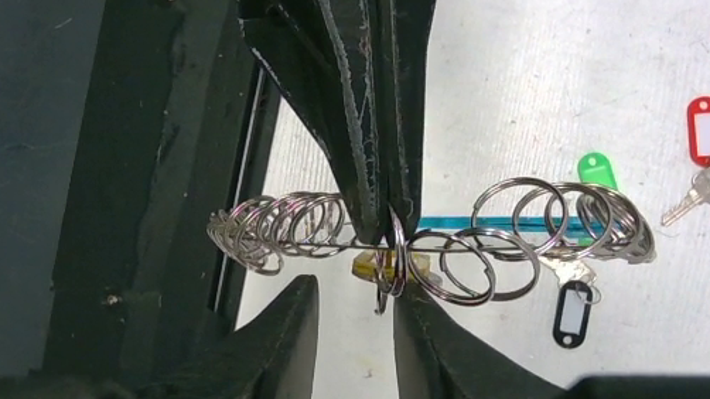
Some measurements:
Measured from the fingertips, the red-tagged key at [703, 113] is 34.8 cm away.
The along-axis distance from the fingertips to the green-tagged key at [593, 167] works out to 20.1 cm.
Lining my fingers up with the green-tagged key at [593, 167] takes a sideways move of 16.3 cm right.
